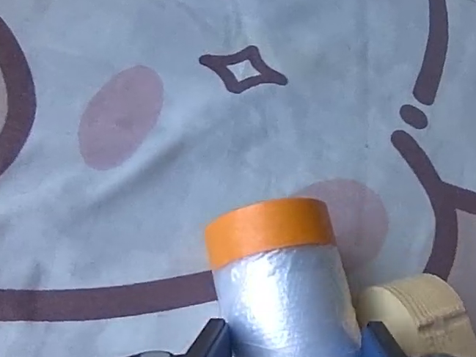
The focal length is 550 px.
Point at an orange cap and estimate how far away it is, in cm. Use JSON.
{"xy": [284, 222], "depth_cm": 15.1}
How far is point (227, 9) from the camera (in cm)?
24.2
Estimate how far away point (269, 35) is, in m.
0.245
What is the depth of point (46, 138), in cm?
19.6
